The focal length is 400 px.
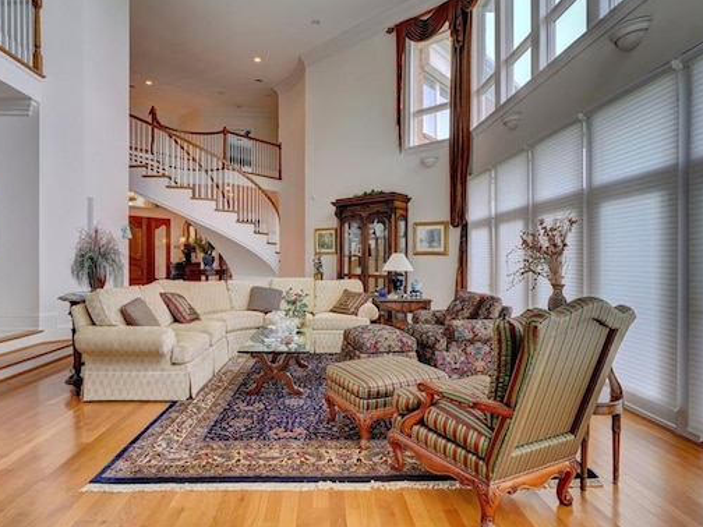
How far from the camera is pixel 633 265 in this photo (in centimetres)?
319

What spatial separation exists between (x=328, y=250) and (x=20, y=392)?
16.9ft

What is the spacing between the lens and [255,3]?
6.66 metres

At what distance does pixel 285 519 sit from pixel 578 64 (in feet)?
14.2

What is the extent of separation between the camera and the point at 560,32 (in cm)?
422

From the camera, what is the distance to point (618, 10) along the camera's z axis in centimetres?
320

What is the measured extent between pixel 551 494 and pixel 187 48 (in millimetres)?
9399

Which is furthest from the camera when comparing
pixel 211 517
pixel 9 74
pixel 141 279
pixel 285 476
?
pixel 141 279

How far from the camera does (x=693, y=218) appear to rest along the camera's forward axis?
8.86 feet

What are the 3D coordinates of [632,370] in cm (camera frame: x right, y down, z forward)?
(221, 84, 324)

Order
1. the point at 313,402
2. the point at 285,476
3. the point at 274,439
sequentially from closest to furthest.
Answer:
the point at 285,476 < the point at 274,439 < the point at 313,402

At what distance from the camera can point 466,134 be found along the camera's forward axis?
6084 mm

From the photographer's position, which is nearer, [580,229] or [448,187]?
[580,229]

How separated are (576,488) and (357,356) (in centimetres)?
204

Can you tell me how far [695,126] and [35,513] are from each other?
14.6 feet

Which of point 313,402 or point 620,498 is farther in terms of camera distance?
point 313,402

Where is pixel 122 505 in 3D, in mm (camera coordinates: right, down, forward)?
(-1167, 1224, 2001)

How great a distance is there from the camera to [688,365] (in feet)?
9.05

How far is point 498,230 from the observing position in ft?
18.2

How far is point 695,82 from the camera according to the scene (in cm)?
268

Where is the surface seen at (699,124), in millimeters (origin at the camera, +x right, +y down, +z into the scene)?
(2278, -915, 2658)

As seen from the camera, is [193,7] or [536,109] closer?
[536,109]

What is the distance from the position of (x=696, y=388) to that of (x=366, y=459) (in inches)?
87.2
